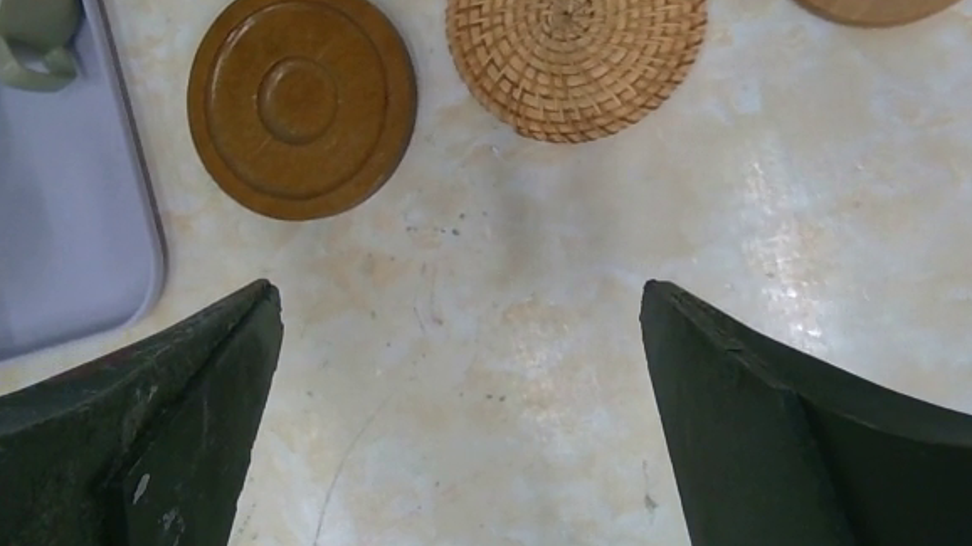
If the lavender tray located at (x=47, y=205) must leave the photo by the nearest side, which way does it travel, left or right?
left
Poking the lavender tray located at (x=47, y=205) so it moves away from the image's vertical centre line: right or left side?
right
